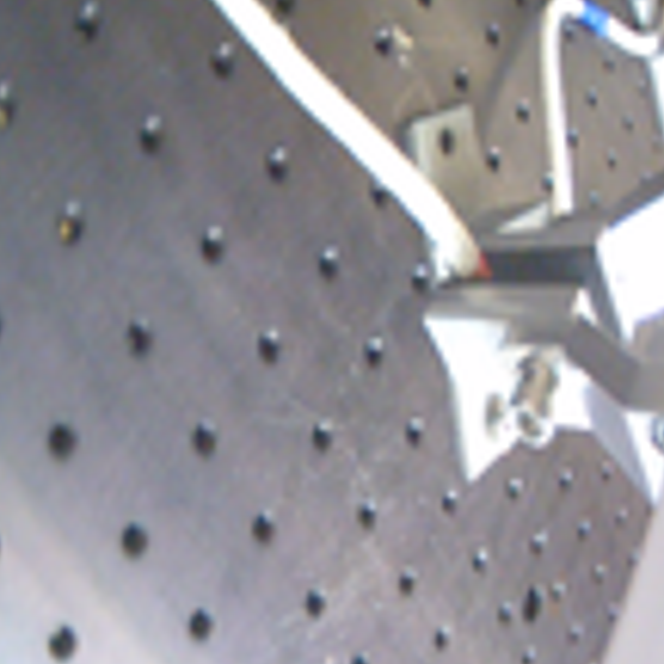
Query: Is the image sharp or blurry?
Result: It is rather blurry.
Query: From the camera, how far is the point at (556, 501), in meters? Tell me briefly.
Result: Estimated at 0.234 m.
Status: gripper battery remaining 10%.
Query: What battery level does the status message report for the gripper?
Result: The status message reports a battery level of 10%.
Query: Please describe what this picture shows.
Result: The picture shows a grey metallic surface with a regular pattern of holes, along with white cables and a light-coloured bracket-like fixture holding a fastener on the right.
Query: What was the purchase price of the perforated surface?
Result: The photo cannot tell.
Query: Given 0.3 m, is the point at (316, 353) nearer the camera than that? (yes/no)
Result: Yes.
